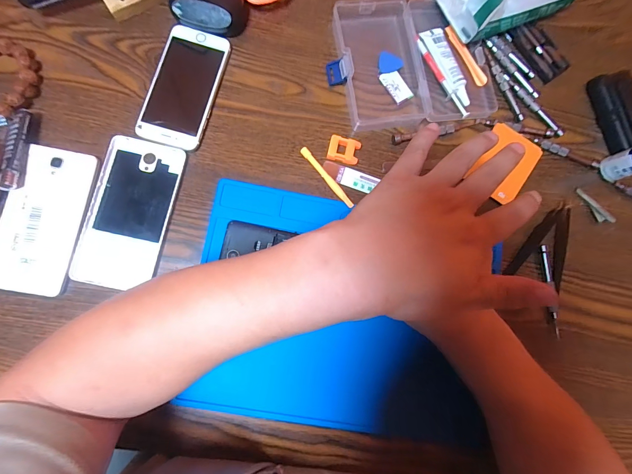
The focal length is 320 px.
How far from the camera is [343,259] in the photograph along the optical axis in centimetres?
18.9

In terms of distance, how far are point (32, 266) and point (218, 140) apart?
21.6cm

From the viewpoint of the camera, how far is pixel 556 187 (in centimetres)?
38.1

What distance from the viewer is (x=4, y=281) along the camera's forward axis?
0.299 meters

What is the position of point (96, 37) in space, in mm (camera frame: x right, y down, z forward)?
(-240, -219, 349)

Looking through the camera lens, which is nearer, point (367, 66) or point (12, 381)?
point (12, 381)

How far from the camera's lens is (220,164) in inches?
13.55

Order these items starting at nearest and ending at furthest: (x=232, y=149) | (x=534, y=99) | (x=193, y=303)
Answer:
(x=193, y=303), (x=232, y=149), (x=534, y=99)

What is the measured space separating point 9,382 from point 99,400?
0.197 feet

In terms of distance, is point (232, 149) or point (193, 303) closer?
point (193, 303)

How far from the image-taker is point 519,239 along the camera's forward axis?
369 millimetres

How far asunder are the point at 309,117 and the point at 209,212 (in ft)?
0.507

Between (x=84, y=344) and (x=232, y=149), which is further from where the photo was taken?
(x=232, y=149)

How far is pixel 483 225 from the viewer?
223 millimetres

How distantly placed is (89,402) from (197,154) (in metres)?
0.239

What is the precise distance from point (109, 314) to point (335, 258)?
6.04 inches

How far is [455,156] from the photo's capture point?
245mm

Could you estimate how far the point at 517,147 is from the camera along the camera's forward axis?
261 millimetres

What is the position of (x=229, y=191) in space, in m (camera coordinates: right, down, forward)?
(-0.092, -0.048, 0.338)

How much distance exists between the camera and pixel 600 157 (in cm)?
39.4

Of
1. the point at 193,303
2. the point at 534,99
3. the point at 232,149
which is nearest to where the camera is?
the point at 193,303

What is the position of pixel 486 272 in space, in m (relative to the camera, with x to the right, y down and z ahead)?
(0.114, 0.024, 0.213)

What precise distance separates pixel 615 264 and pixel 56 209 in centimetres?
62.0
